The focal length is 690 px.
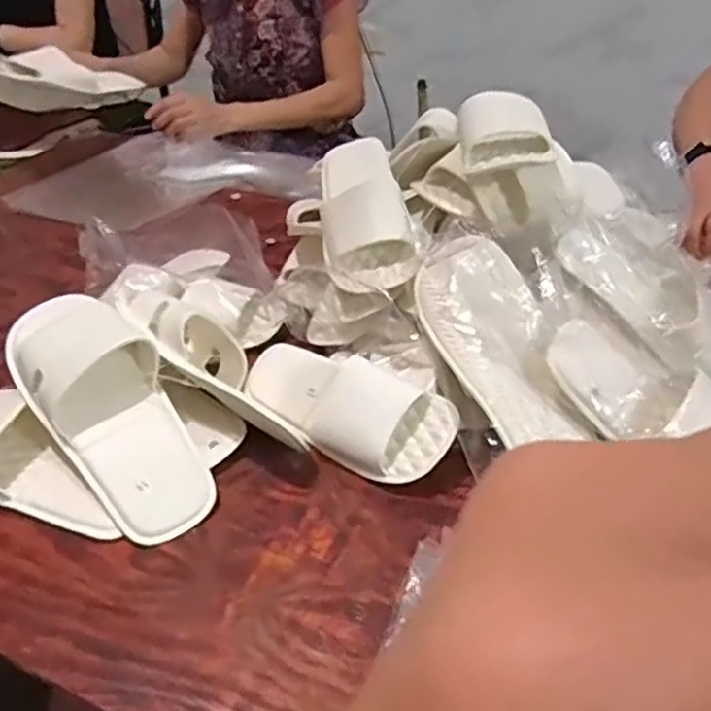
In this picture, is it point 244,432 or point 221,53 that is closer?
point 244,432

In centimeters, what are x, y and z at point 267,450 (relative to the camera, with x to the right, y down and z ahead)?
(-8.6, 9.3, 67.8)

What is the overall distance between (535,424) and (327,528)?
208 millimetres

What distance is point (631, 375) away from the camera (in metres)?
0.665

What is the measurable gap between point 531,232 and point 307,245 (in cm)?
32.0

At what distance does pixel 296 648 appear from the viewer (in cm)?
52.0

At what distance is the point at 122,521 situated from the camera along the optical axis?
59.8cm

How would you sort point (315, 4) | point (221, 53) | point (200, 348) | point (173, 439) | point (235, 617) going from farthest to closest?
1. point (221, 53)
2. point (315, 4)
3. point (200, 348)
4. point (173, 439)
5. point (235, 617)

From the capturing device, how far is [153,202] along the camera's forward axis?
114.2 cm

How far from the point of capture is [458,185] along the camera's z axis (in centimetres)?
78.4

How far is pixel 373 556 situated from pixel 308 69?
997mm

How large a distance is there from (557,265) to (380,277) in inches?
7.06

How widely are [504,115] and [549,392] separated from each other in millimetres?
306

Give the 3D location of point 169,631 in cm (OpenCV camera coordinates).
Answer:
(-14.4, 21.4, 53.5)

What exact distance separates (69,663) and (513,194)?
0.615 m

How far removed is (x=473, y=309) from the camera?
2.200 feet

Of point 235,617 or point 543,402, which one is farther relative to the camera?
point 543,402

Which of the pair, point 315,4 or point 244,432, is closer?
point 244,432

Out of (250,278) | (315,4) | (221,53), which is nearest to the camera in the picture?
(250,278)

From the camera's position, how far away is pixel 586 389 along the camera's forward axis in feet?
2.057

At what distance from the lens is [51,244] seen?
3.350ft

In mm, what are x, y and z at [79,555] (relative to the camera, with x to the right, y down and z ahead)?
(-238, 172, 595)

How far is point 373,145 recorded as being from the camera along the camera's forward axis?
2.649ft
